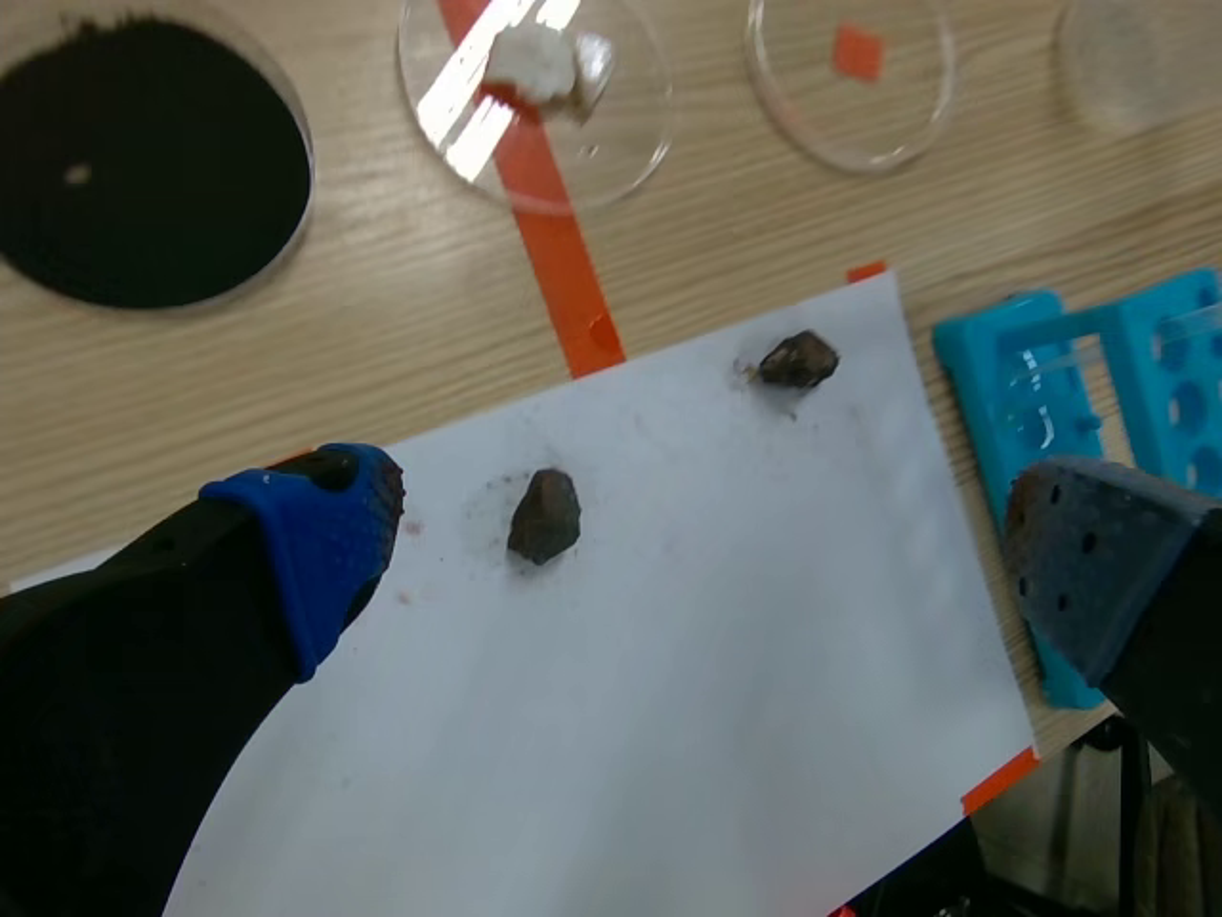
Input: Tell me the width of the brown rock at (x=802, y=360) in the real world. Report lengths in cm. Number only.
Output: 2.1
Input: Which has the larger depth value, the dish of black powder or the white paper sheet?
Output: white paper sheet
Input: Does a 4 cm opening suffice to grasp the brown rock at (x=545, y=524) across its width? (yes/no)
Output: yes
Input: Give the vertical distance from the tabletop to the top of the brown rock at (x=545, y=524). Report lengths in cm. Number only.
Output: 1.9
